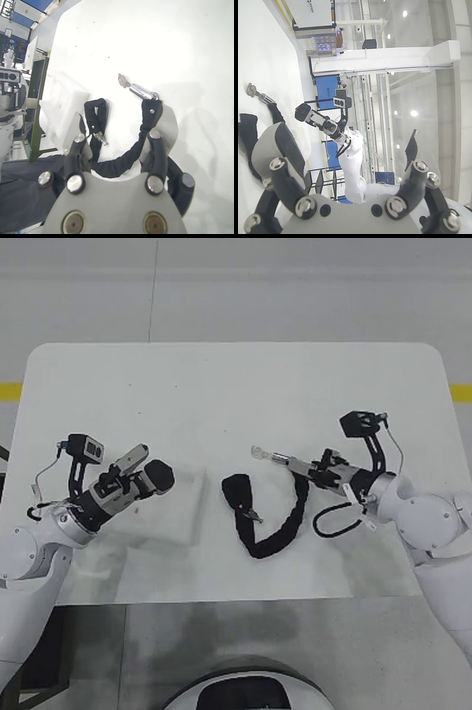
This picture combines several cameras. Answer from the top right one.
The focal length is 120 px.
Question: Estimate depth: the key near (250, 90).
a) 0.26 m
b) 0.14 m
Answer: a

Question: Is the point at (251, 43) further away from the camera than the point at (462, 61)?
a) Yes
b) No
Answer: b

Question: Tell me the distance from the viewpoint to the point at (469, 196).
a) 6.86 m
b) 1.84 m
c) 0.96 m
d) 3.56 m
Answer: d

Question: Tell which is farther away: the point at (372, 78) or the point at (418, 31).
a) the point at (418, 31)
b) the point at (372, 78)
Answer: b

